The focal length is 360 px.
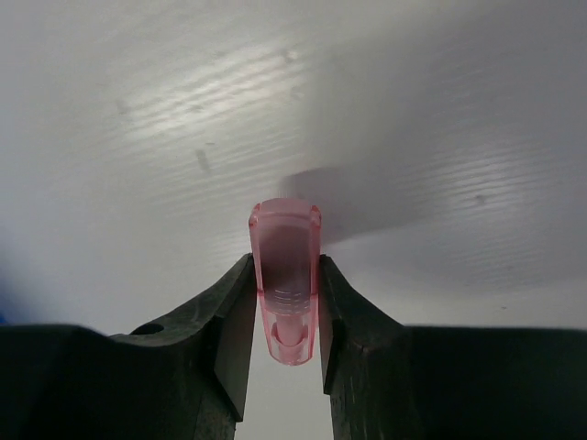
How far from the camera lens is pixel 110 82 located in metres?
0.140

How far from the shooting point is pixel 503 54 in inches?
4.45

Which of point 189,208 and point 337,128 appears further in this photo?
point 189,208

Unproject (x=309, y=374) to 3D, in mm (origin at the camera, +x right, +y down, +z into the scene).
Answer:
(5, 90, 206)

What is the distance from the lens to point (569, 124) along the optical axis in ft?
0.392

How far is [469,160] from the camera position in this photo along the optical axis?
13.1 cm

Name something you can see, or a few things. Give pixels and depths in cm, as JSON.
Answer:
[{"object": "translucent pink cap", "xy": [285, 243], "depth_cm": 12.8}]

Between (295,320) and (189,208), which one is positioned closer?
(295,320)

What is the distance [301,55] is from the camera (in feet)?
0.405

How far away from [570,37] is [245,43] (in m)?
0.103

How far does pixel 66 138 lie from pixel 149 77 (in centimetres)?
5.2

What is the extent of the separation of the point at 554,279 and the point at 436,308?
0.050 metres

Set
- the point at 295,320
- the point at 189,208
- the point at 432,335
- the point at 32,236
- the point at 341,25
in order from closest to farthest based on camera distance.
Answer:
the point at 432,335, the point at 341,25, the point at 295,320, the point at 189,208, the point at 32,236

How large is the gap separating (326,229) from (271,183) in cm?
3.1

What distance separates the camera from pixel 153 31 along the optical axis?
5.02 inches

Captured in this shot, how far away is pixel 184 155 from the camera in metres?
0.150

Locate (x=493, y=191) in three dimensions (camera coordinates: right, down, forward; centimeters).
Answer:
(7.3, -1.0, 13.5)

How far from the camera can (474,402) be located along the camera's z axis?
0.029 meters
